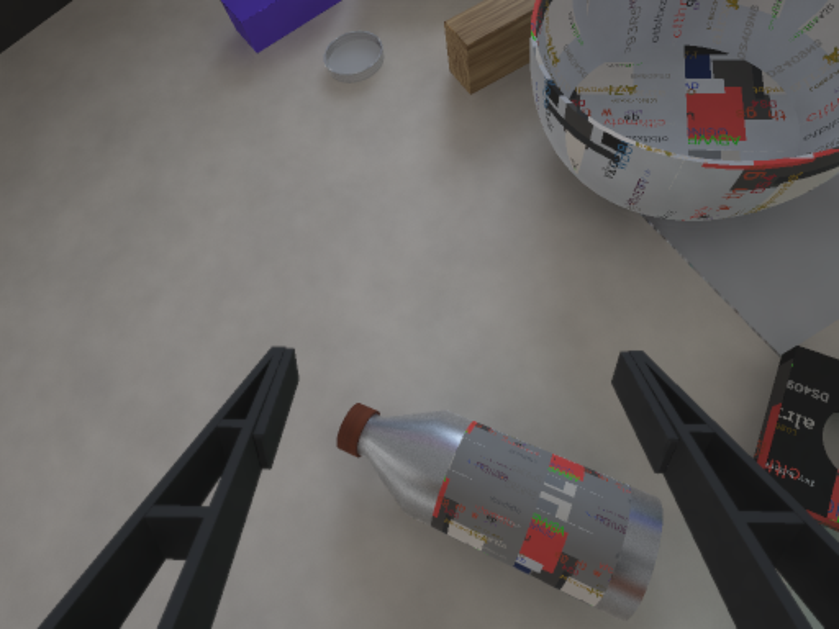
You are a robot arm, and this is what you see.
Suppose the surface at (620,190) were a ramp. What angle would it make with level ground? 74°
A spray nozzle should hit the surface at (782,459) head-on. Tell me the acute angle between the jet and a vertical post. 0°
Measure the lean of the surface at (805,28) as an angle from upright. 21°
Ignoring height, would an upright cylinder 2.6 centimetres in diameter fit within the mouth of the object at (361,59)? Yes
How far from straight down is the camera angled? 24°
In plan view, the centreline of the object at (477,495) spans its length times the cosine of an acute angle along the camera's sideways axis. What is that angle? 24°
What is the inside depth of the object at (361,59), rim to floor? 0.8 centimetres
